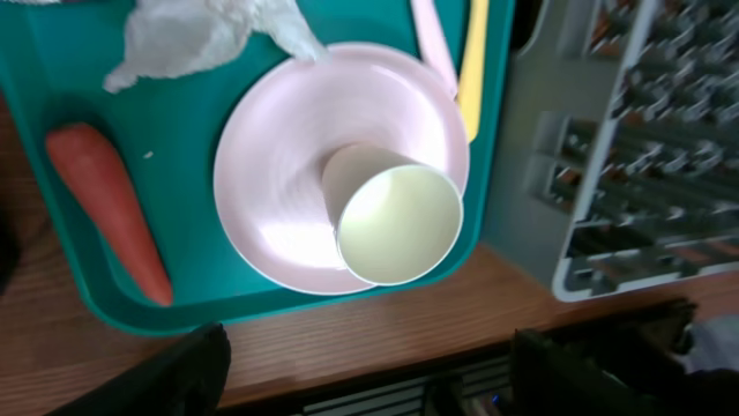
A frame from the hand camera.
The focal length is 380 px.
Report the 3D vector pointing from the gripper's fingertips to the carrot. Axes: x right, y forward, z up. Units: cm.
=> (-15.4, 10.6, 6.3)
